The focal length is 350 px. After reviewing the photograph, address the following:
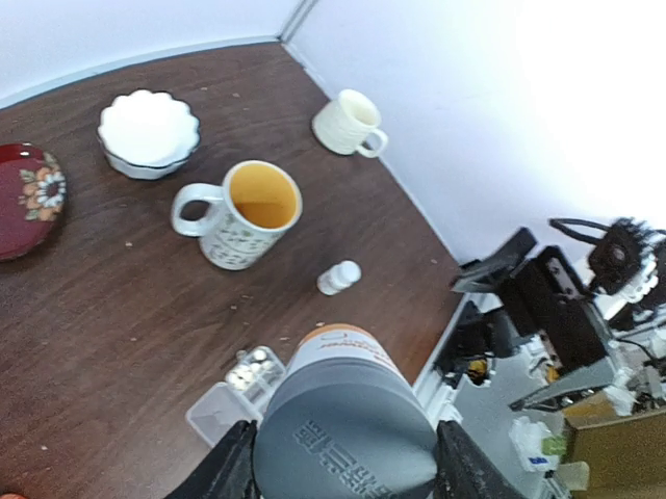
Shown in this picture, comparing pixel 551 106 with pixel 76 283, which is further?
pixel 551 106

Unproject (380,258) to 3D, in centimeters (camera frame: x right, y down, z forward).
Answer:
(6.5, -0.3, 59.9)

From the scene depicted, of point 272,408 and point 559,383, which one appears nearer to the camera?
point 272,408

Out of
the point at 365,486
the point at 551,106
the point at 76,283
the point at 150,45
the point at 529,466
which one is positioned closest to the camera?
the point at 365,486

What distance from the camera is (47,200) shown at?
0.307m

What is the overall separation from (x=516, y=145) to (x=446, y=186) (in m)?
0.181

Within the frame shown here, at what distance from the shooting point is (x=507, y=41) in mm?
504

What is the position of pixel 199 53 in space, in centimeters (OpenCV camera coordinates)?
(-26.7, -38.5, 53.8)

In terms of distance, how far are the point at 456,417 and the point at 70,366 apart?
0.586m

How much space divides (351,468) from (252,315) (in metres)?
0.366

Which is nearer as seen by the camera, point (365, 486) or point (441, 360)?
point (365, 486)

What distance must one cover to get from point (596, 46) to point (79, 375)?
87.2 centimetres

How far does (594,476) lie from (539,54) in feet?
9.443

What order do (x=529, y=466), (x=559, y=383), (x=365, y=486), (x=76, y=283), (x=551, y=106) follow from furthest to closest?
(x=529, y=466)
(x=551, y=106)
(x=76, y=283)
(x=559, y=383)
(x=365, y=486)

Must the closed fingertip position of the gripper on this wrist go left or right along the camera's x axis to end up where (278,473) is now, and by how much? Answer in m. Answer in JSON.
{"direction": "left", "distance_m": 0.018}

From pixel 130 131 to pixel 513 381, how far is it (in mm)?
869

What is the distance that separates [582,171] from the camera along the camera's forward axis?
541mm

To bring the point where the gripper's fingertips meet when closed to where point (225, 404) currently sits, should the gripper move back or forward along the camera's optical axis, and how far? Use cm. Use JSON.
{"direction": "forward", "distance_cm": 26.6}

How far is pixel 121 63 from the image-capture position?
1.424 feet

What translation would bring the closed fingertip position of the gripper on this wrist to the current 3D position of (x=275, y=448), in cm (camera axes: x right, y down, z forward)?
(-1.8, -0.4, -1.3)

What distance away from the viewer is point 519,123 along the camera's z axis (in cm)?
57.3

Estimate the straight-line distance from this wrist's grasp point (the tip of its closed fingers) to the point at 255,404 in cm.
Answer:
32.3

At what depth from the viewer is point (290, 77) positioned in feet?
2.153

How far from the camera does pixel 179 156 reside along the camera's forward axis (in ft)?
1.328

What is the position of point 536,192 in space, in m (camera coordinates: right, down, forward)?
(0.386, -0.134, 0.617)

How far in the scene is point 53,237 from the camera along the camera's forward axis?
0.308 m

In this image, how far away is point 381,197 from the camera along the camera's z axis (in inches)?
26.15
